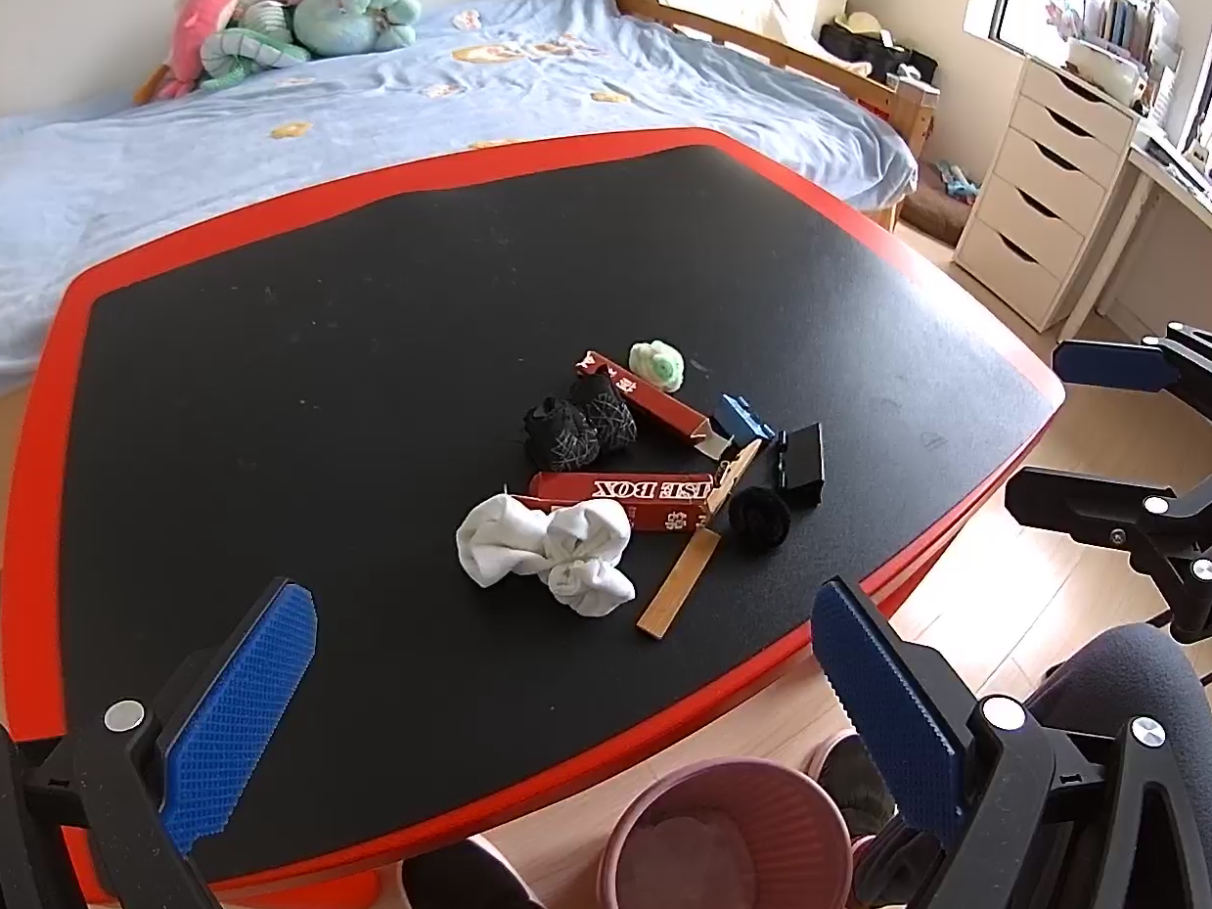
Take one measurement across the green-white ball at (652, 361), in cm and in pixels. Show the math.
True size ≈ 3.6 cm
Edge pixels: (629, 349), (684, 377)
Size in pixels = sqrt((684 - 629)^2 + (377 - 349)^2) = 62 px
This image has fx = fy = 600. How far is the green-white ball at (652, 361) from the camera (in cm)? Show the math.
Distance from the camera = focal length * true size / size in pixels = 600 * 3.6 / 62 = 34.8 cm
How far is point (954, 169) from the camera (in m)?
1.703
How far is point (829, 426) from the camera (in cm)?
32.5
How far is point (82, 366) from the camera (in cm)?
33.2
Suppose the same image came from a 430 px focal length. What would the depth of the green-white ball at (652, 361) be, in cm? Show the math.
Distance from the camera = focal length * true size / size in pixels = 430 * 3.6 / 62 = 25.0 cm
